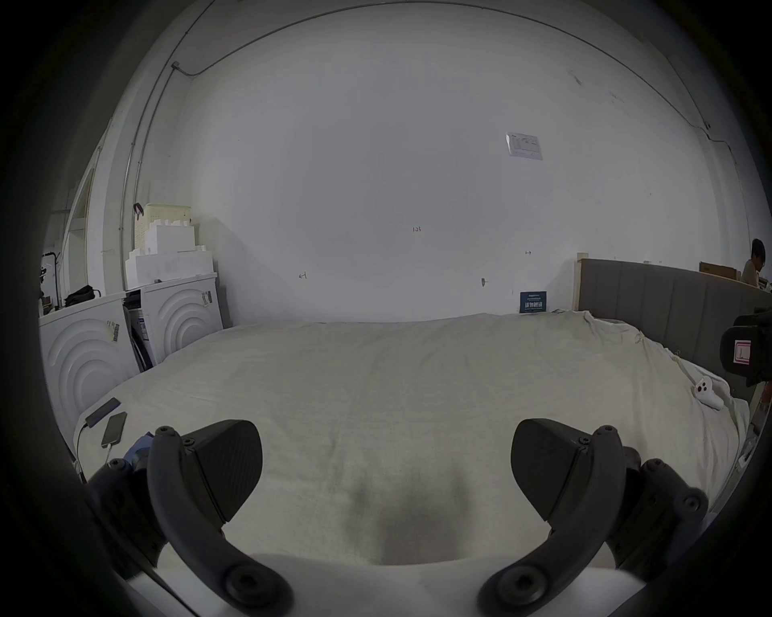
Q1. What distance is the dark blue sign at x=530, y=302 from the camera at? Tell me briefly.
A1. Along the camera's viewing axis, the dark blue sign at x=530, y=302 is 110.4 centimeters out.

